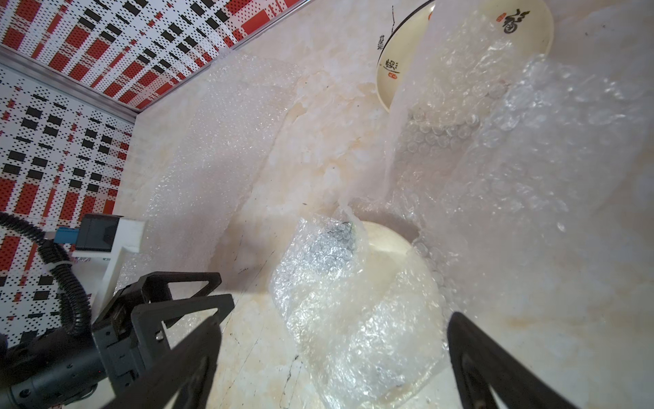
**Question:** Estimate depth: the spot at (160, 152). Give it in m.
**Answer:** The spot at (160, 152) sits about 0.549 m away.

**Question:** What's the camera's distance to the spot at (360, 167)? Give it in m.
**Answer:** Depth: 0.273 m.

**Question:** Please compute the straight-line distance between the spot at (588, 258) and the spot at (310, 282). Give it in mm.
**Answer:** About 215 mm, straight-line.

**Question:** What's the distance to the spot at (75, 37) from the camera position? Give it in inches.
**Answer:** It's about 20.4 in away.

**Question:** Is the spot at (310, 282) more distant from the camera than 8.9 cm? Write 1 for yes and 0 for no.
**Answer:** 1

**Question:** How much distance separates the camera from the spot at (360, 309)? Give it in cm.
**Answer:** Close to 18.6 cm.

